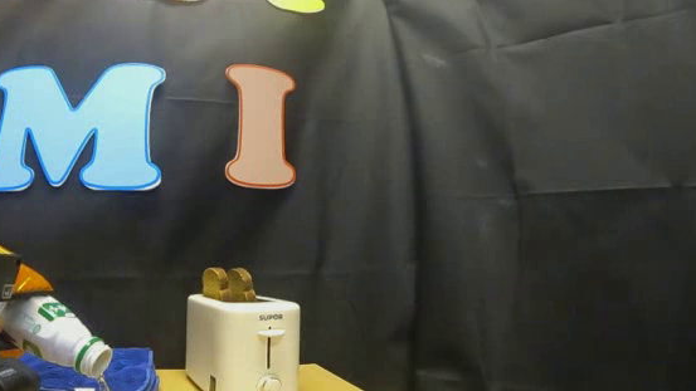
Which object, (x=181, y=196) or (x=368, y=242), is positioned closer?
(x=181, y=196)

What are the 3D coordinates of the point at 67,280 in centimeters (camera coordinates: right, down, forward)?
(-47.5, 15.8, 54.8)

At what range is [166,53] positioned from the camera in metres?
0.751

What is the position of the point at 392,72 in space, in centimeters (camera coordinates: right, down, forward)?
(12.2, -32.9, 91.8)

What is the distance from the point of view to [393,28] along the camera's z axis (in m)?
0.964

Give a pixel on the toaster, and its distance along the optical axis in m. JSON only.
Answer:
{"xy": [239, 348], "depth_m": 0.457}

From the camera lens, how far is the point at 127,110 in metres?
0.673

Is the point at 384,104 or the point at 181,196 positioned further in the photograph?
the point at 384,104

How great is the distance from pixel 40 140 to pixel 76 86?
150mm

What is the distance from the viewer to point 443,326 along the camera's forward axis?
25.89 inches

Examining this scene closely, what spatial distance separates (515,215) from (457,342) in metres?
0.254

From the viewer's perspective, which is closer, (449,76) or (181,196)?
(181,196)

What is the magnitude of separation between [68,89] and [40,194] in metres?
0.252

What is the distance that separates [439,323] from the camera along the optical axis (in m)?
0.666

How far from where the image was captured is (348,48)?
969 mm

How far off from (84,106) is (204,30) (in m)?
0.345

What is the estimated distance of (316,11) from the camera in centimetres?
98.5

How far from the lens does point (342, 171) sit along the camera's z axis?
861 millimetres
